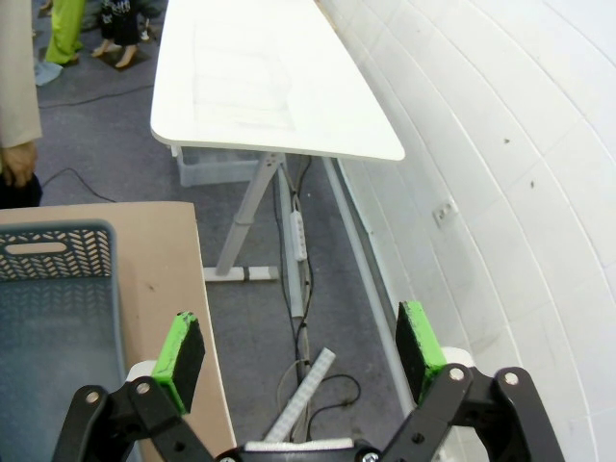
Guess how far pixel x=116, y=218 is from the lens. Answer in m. About 0.467 metres
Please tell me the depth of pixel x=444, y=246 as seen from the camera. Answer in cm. About 127.5 centimetres
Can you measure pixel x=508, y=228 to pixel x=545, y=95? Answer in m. About 0.440 metres
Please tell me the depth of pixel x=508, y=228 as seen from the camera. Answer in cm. About 100.2 centimetres
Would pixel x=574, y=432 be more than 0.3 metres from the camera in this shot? Yes
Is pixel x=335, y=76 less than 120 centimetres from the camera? Yes
